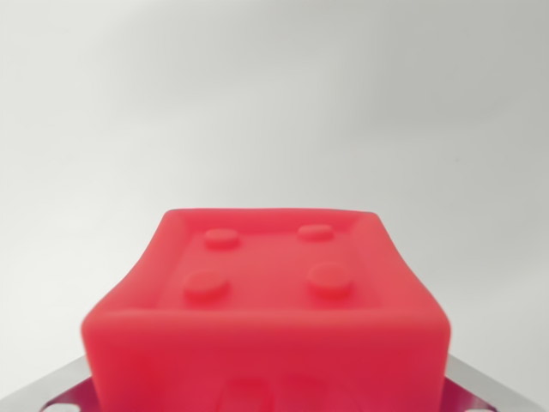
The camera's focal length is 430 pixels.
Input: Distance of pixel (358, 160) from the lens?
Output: It's about 22.1 centimetres away.
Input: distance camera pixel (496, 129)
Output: Close to 21.6 centimetres.
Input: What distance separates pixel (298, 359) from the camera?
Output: The camera is 6.6 centimetres from pixel (298, 359).
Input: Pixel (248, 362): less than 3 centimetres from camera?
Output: no
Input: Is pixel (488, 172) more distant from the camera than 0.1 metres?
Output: yes
